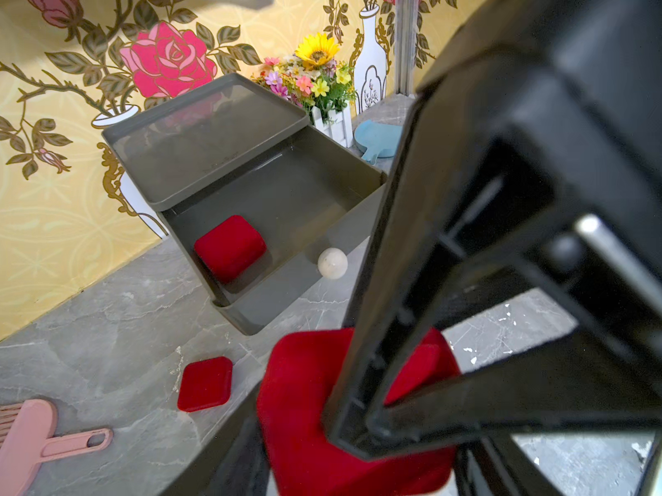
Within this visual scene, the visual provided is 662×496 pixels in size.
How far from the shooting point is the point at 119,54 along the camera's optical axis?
42.0 centimetres

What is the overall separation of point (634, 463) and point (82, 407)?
0.659 meters

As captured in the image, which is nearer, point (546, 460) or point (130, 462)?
point (546, 460)

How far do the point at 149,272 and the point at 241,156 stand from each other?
335 mm

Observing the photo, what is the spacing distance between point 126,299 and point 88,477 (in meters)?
0.228

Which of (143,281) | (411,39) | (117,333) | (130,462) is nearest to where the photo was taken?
(130,462)

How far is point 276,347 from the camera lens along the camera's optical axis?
0.276 ft

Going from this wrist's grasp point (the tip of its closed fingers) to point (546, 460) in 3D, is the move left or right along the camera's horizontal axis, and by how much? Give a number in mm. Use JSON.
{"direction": "right", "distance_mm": 222}

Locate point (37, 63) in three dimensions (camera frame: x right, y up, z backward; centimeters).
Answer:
(-36.5, 21.7, -38.0)

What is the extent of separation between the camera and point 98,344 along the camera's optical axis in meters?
0.460

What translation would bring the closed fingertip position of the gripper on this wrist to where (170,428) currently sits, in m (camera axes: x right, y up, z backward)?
(-0.207, -0.163, -0.279)

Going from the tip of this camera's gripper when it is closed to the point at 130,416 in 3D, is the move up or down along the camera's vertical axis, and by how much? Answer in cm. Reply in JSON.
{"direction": "down", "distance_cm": 15.5}

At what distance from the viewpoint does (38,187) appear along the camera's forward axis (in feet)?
1.448

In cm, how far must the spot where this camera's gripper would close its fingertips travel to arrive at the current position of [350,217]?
18.5

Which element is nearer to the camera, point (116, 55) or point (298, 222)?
point (298, 222)

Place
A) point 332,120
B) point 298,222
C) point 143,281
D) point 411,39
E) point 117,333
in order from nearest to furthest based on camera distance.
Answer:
1. point 298,222
2. point 117,333
3. point 143,281
4. point 332,120
5. point 411,39

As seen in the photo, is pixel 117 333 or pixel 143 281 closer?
pixel 117 333

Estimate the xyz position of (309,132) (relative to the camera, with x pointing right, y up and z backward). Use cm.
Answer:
(-2.5, 13.7, -35.1)

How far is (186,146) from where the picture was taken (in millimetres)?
348

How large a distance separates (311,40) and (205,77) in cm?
19.5

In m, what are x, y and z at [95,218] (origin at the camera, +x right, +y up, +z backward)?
(-0.391, 0.047, -0.507)

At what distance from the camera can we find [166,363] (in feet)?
1.394

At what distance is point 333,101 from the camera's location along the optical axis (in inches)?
21.13

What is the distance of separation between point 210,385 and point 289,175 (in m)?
0.272

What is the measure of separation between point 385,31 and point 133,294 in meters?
0.777

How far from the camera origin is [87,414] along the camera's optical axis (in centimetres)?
40.2

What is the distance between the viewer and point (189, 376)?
38.6cm
